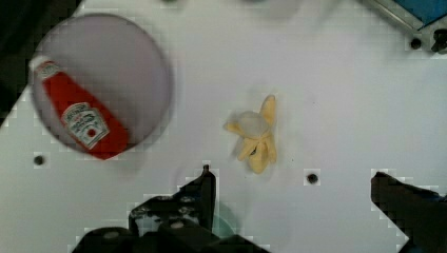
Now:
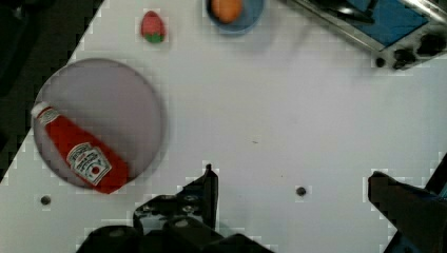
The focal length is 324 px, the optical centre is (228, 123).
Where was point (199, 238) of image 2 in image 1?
on the gripper
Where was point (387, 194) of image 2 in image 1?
on the gripper
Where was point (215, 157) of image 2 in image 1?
hidden
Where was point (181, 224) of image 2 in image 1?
on the gripper
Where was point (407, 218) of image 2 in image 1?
on the gripper
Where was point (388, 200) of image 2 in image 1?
on the gripper
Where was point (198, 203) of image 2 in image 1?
on the gripper
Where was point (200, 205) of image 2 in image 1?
on the gripper
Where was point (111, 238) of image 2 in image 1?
on the gripper
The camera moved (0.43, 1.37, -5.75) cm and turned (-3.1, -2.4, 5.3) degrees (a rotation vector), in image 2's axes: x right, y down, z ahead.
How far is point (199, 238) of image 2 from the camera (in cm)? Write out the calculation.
Same point in image 1: it moves with the camera, so can't triangulate
Depth by eye ~ 9.2 cm
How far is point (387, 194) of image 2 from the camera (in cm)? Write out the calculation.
Same point in image 1: it moves with the camera, so can't triangulate
Depth by eye ~ 15.2 cm
